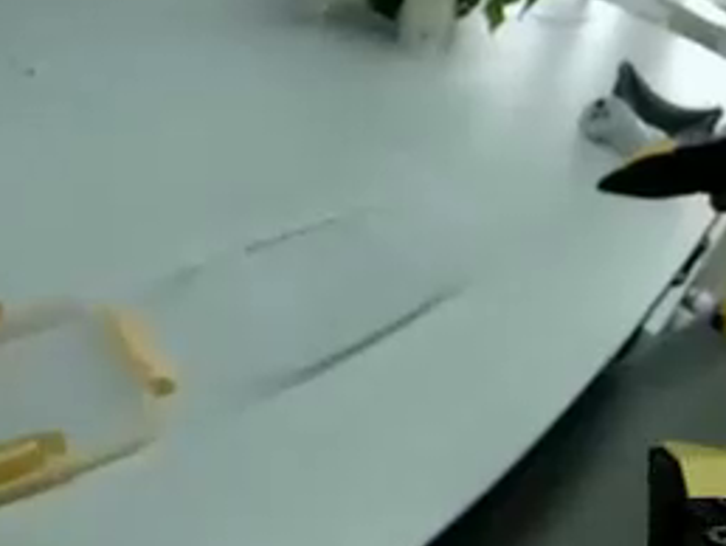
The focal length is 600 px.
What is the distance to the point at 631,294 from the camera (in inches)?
18.59

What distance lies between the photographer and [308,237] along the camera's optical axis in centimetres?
44.1

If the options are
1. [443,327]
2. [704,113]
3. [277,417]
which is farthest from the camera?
[704,113]

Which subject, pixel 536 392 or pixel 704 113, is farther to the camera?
pixel 704 113

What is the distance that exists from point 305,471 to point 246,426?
0.131ft

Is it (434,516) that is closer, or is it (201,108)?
(434,516)

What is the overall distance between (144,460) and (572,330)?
11.93 inches

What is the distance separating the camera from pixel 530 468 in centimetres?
32.2

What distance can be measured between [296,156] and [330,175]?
0.134 ft

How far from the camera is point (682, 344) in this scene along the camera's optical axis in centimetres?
35.5

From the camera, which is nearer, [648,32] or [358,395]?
[358,395]

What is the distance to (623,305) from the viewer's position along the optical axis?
0.46 meters

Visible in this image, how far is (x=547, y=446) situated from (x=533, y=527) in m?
0.06

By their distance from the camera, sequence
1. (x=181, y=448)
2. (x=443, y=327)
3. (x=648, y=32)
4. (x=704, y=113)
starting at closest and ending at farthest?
(x=181, y=448), (x=443, y=327), (x=704, y=113), (x=648, y=32)

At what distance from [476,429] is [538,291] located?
0.15 meters

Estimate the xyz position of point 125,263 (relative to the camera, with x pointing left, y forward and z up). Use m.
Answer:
(0.157, 0.376, 0.004)

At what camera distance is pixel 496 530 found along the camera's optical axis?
286 millimetres

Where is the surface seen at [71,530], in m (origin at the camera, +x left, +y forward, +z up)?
(0.128, 0.233, -0.123)

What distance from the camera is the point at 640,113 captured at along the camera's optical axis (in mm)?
767

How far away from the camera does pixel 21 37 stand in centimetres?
62.3

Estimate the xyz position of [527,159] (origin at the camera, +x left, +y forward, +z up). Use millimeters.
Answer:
(-182, 630, 120)

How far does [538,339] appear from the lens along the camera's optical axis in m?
0.41

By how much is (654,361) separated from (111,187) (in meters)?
0.42
